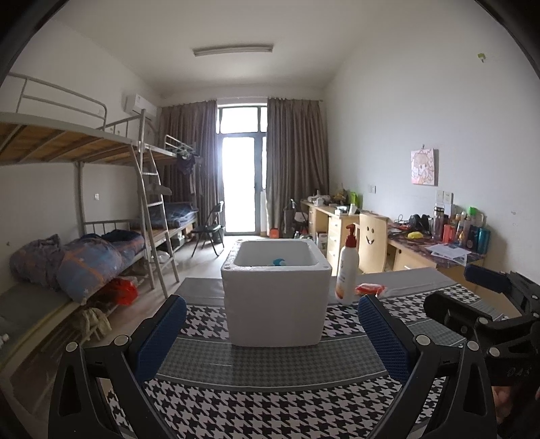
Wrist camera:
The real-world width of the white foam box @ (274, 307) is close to 16 cm.
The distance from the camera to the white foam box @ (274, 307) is 32 cm.
